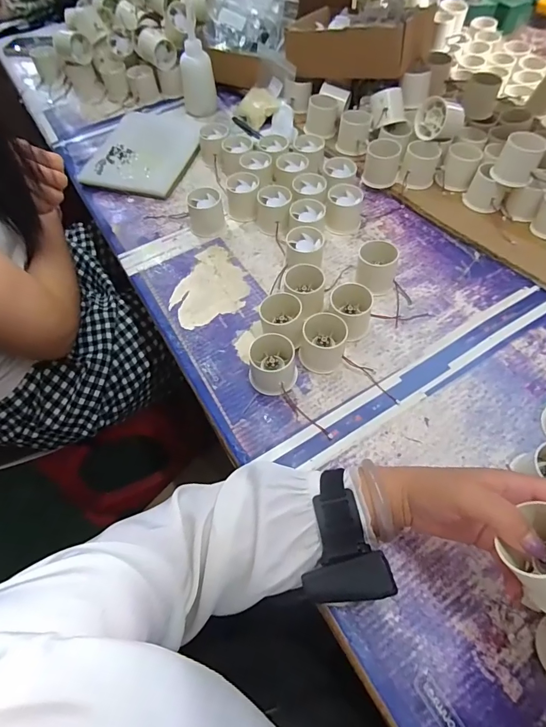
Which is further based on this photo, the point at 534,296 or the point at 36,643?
the point at 534,296

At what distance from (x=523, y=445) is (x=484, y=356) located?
0.364 ft

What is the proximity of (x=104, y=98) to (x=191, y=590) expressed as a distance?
935 millimetres

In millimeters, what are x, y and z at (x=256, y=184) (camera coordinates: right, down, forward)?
(-25, -275, 618)

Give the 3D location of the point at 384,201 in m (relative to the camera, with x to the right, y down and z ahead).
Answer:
(0.178, -0.259, 0.641)

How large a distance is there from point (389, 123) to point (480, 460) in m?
0.538

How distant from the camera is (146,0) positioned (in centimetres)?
77.6

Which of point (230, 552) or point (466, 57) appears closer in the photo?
point (230, 552)

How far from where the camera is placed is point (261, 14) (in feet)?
2.537

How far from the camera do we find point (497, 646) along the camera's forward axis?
337mm

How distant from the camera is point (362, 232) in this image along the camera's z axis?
0.611m

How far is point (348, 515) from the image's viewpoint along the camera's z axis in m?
0.327

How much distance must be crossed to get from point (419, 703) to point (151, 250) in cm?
60.0

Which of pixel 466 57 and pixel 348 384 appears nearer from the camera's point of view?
pixel 348 384

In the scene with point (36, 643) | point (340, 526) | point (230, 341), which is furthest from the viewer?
point (230, 341)

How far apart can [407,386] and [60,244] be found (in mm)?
529

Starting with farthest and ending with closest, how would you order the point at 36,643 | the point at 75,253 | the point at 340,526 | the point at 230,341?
the point at 75,253 → the point at 230,341 → the point at 340,526 → the point at 36,643

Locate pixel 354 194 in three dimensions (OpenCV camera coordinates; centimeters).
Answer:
(12.0, -24.9, 59.2)

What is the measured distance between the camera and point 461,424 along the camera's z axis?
0.442 meters

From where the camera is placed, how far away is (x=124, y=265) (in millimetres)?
585

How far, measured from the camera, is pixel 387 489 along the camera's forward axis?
1.090 feet

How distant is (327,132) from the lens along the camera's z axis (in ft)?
2.325

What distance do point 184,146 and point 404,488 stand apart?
2.290ft
